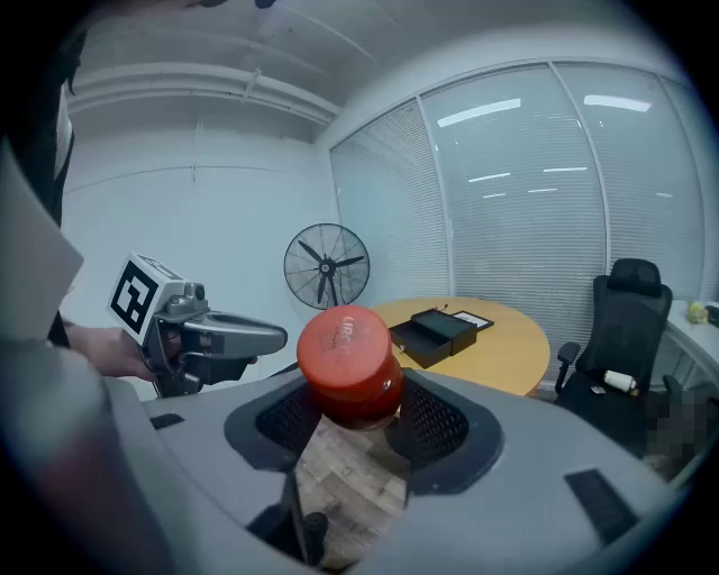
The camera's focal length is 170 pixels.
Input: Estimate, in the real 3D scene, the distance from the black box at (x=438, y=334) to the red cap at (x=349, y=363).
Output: 60.8 cm
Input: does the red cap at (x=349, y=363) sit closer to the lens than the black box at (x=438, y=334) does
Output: yep
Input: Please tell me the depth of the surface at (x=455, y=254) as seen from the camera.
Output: 113.7 cm
